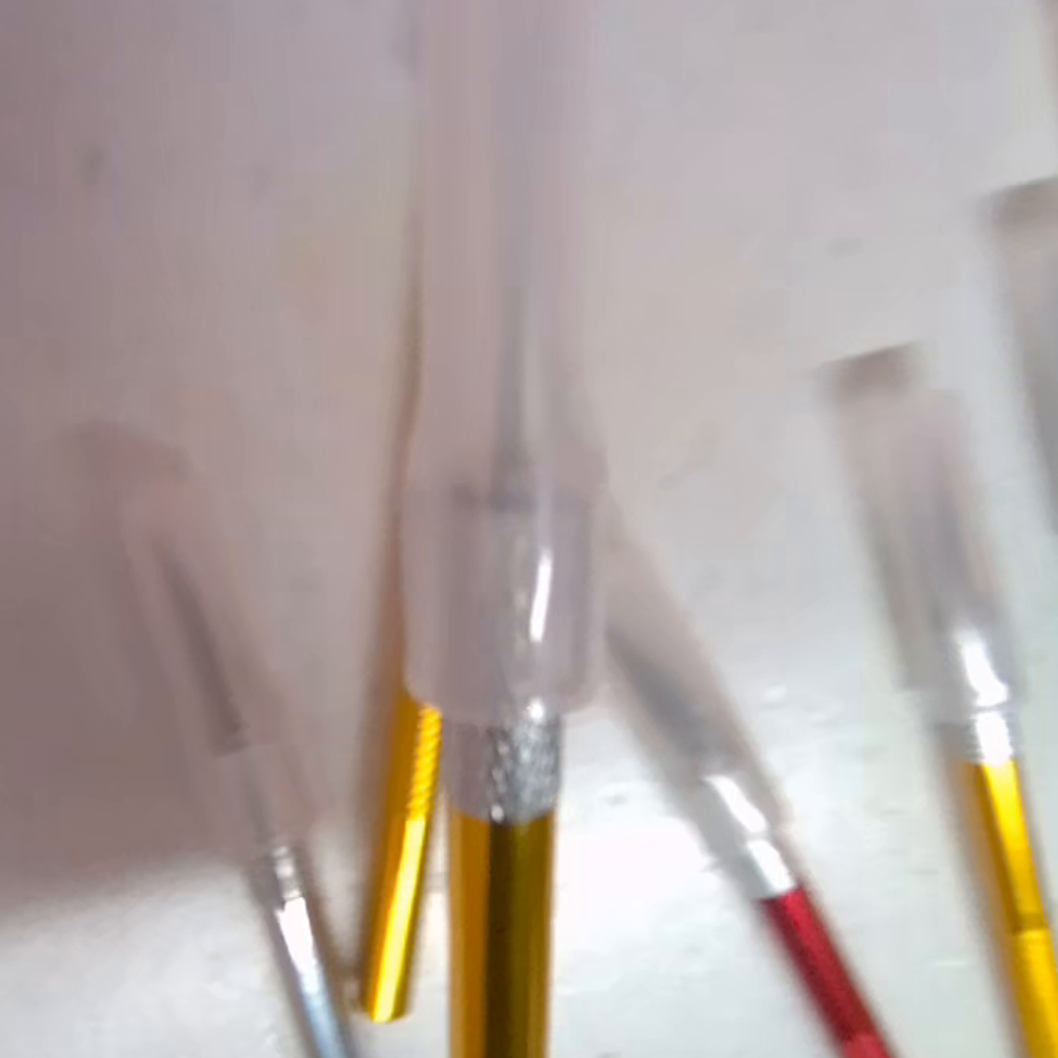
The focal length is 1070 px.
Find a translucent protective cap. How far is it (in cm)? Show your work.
Location: (899, 419)
Endpoints: (886, 350), (962, 727)
Apparent span = √((962 - 886)² + (727 - 350)²) = 385 px
Actual span ≈ 5.0 cm
Distance from the camera = focal length · actual span / apparent span = 1070 · 5.0 / 385 = 13.9 cm
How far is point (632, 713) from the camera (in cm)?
14.0
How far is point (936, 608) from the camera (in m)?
0.145
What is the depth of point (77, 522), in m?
0.120
